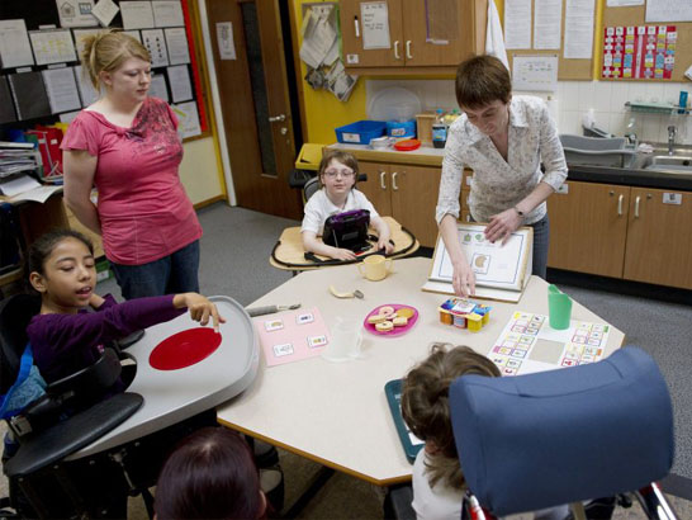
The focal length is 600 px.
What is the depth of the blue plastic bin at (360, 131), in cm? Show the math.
Edges: (335, 132), (386, 132)
Actual span ≈ 35.5 cm
Span in the image = 386 - 335 = 51 px
Depth = focal length · actual span / span in the image = 600 · 35.5 / 51 = 417.6 cm
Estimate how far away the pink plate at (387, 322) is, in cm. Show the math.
Edges: (364, 320), (417, 320)
Actual span ≈ 16.5 cm
Span in the image = 417 - 364 = 53 px
Depth = focal length · actual span / span in the image = 600 · 16.5 / 53 = 186.8 cm
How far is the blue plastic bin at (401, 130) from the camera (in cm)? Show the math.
Edges: (386, 130), (416, 128)
Actual span ≈ 20.0 cm
Span in the image = √((416 - 386)² + (130 - 128)²) = 30 px
Depth = focal length · actual span / span in the image = 600 · 20.0 / 30 = 400.0 cm
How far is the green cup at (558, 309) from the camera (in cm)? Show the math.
Edges: (555, 285), (555, 329)
Actual span ≈ 12.8 cm
Span in the image = 329 - 285 = 44 px
Depth = focal length · actual span / span in the image = 600 · 12.8 / 44 = 174.5 cm
